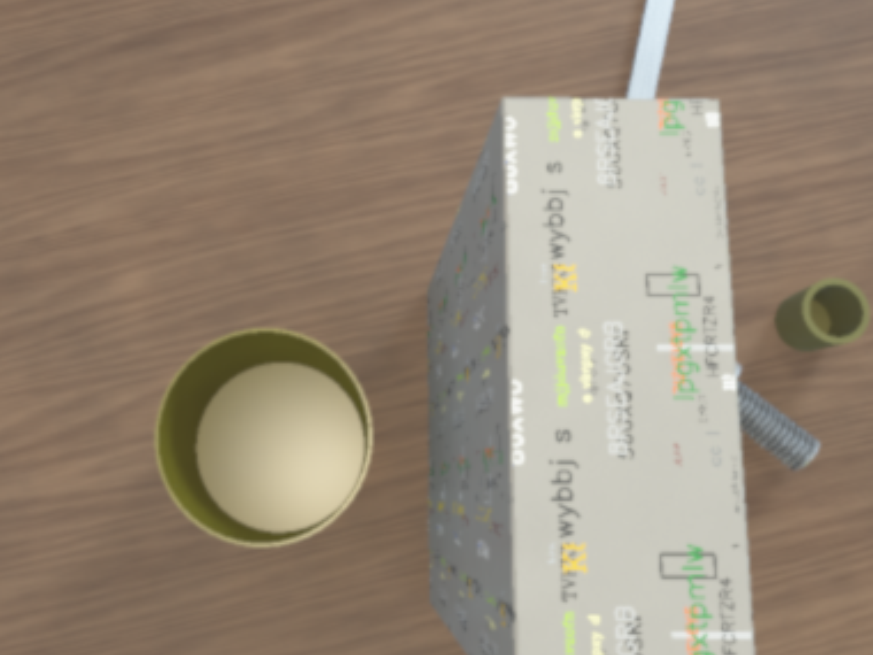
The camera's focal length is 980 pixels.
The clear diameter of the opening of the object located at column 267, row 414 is 0.08 meters.
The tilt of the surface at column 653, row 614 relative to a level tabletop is 0 deg.
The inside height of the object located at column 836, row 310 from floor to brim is 0.03 meters.
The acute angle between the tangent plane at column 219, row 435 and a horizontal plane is 0 deg.
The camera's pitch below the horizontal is 79 deg.
